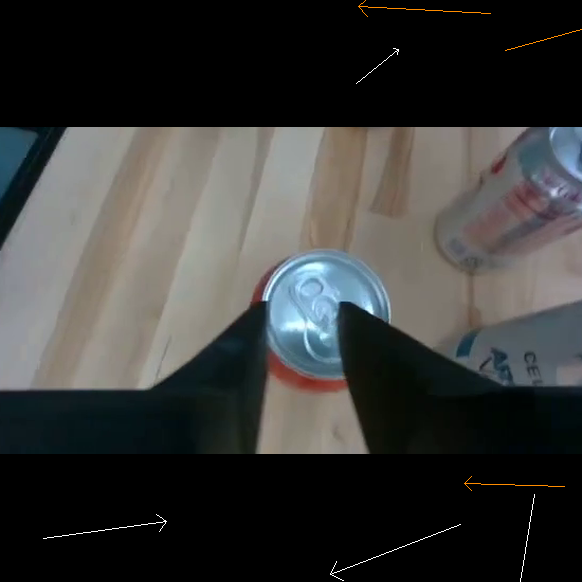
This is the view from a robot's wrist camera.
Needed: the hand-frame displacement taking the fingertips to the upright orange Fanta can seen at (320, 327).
right: 0.7 cm / down: 2.0 cm / forward: 2.7 cm
